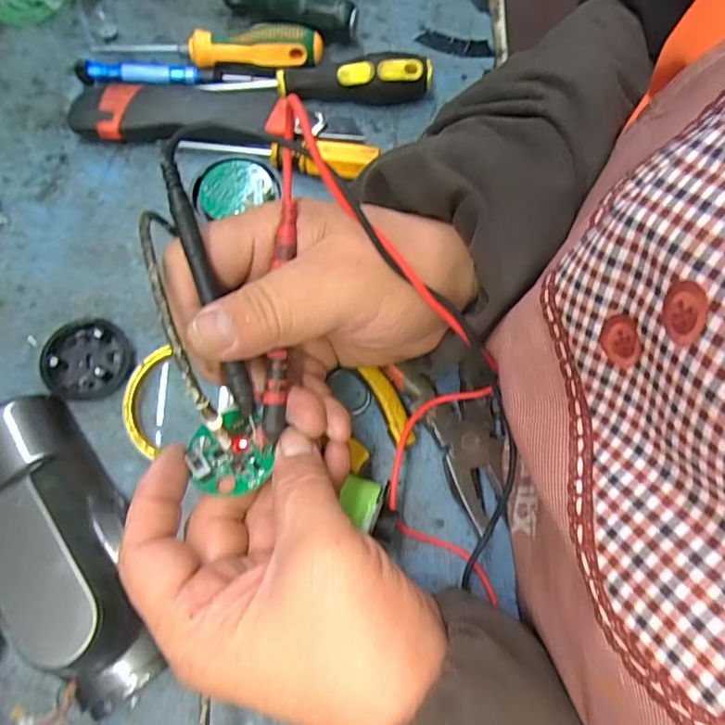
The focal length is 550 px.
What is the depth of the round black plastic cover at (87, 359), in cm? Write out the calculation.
Edge pixels: (39, 359), (135, 359)
Physical span across the view ≈ 5.4 cm
Apparent span = 135 − 39 = 96 px
Distance from the camera = focal length × physical span ÷ apparent span = 550 × 5.4 ÷ 96 = 30.9 cm
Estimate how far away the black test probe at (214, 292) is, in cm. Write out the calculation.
Edge pixels: (190, 127), (244, 418)
Physical span across the view ≈ 11.4 cm
Apparent span = √((244 − 190)² + (418 − 127)²) = 296 px
Distance from the camera = focal length × physical span ÷ apparent span = 550 × 11.4 ÷ 296 = 21.2 cm
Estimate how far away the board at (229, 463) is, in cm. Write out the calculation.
Edge pixels: (186, 452), (274, 452)
Physical span across the view ≈ 3.8 cm
Apparent span = 274 − 186 = 88 px
Distance from the camera = focal length × physical span ÷ apparent span = 550 × 3.8 ÷ 88 = 23.8 cm
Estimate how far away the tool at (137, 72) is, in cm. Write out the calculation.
Edge pixels: (75, 72), (214, 73)
Physical span across the view ≈ 9.5 cm
Apparent span = √((214 − 75)² + (73 − 72)²) = 139 px
Distance from the camera = focal length × physical span ÷ apparent span = 550 × 9.5 ÷ 139 = 37.6 cm
